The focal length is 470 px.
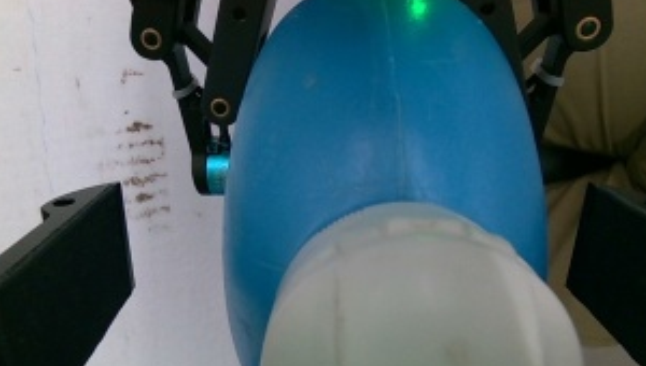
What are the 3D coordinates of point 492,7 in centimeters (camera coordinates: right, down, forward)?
(4.2, -4.4, 11.8)

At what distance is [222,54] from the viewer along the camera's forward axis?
4.83 inches

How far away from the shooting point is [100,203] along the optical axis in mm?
88

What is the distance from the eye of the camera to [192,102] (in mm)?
143

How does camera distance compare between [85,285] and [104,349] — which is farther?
[104,349]

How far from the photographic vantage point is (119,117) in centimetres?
29.5

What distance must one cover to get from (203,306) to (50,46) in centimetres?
19.4

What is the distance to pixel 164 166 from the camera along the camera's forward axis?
29.9cm

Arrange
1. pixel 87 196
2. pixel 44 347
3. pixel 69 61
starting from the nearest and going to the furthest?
pixel 44 347 < pixel 87 196 < pixel 69 61

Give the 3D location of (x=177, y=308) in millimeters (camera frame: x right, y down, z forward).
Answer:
(-97, 84, 307)

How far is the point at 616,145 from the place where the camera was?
18.39 inches

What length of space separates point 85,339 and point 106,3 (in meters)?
0.27

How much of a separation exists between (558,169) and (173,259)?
17.65 inches

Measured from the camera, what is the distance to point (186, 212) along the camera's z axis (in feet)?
0.99

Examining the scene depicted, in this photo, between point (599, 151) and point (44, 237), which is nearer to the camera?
point (44, 237)

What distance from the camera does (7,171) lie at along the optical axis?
0.30 meters

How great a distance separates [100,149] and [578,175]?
480mm

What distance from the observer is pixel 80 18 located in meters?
0.29

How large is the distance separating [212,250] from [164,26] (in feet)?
0.66

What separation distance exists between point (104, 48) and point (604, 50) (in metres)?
0.40

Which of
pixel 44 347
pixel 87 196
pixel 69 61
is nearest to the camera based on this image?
pixel 44 347

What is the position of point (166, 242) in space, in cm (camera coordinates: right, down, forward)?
(-10.3, 3.9, 30.3)

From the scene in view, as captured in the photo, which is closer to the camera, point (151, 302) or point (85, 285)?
point (85, 285)
